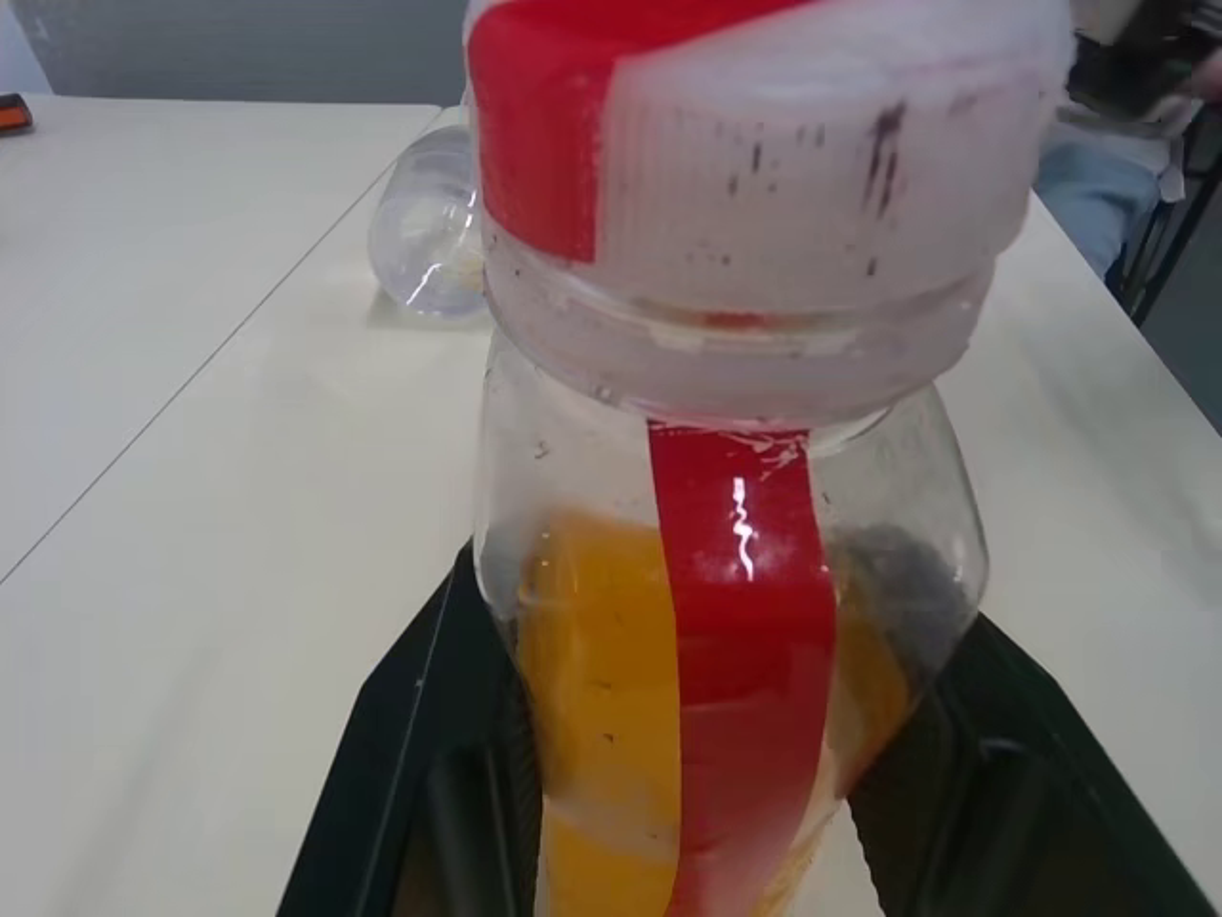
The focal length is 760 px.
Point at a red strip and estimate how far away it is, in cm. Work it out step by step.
Pixel: (753, 744)
Endpoints: (679, 671), (832, 665)
Span in pixels = √((832 − 679)² + (671 − 665)²) = 153 px
True span ≈ 1.2 cm
Depth = focal length × true span ÷ span in pixels = 760 × 1.2 ÷ 153 = 6.0 cm
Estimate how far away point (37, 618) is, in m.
0.215
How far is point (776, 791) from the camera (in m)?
0.066
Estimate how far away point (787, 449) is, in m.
0.060
